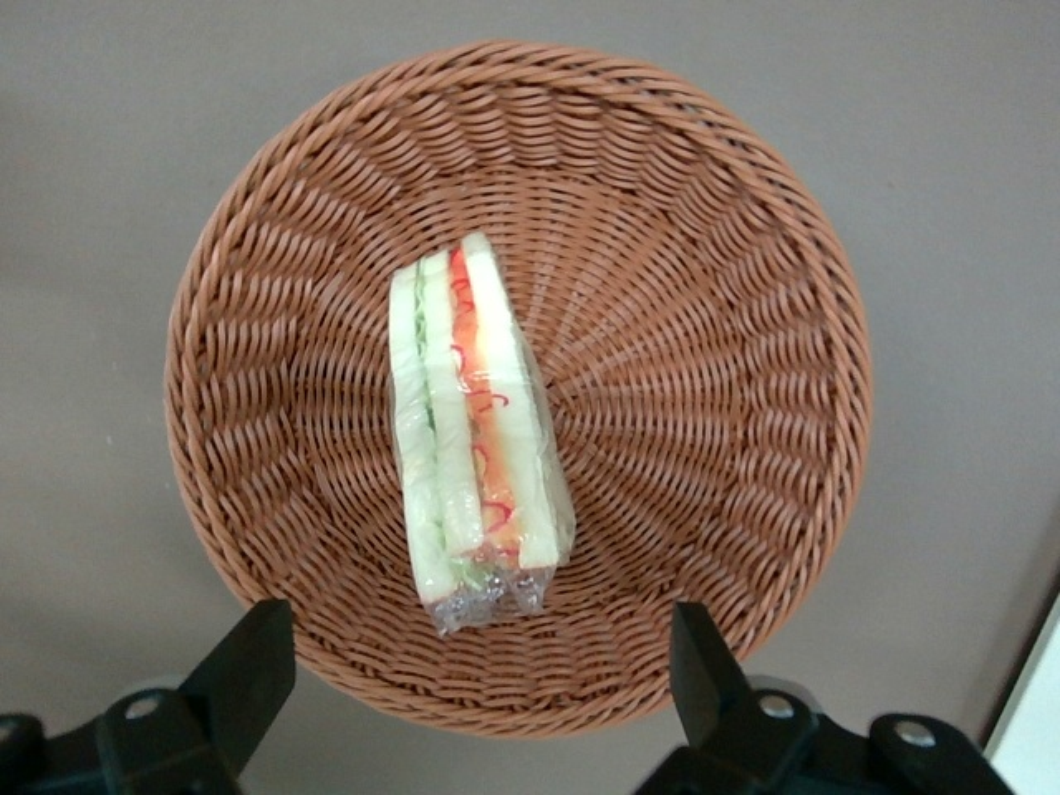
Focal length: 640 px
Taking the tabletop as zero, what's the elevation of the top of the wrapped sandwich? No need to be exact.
It reaches 13 cm.
